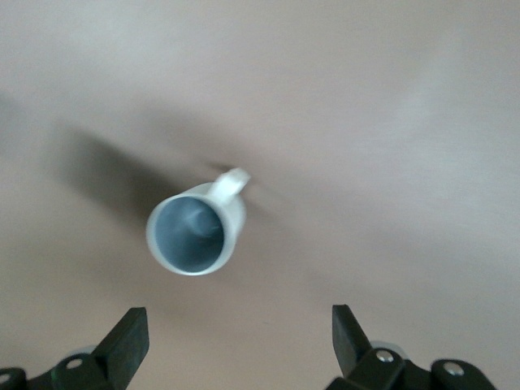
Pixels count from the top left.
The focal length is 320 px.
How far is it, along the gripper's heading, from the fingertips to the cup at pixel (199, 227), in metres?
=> 0.21 metres or so.
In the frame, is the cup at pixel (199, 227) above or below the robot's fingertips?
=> The cup at pixel (199, 227) appears above the robot's fingertips in the frame.
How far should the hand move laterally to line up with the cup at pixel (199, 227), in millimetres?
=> Maybe 60 millimetres to the left.
